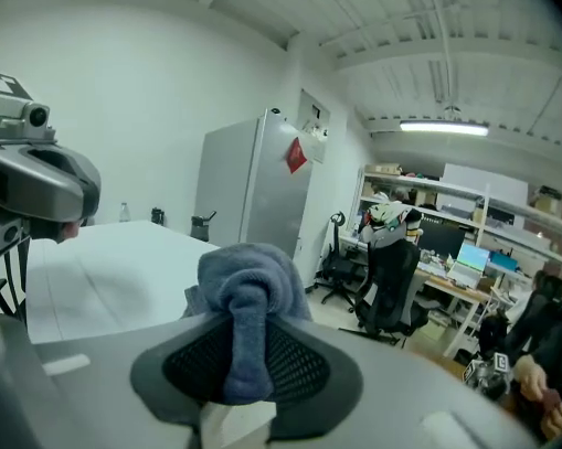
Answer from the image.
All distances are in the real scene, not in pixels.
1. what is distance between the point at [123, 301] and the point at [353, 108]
It's about 3.34 meters.
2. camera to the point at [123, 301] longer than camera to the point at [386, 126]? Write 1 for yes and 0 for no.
0
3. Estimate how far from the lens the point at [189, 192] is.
Estimated at 1.07 meters.
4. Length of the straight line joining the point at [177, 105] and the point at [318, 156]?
My estimate is 1.31 meters.
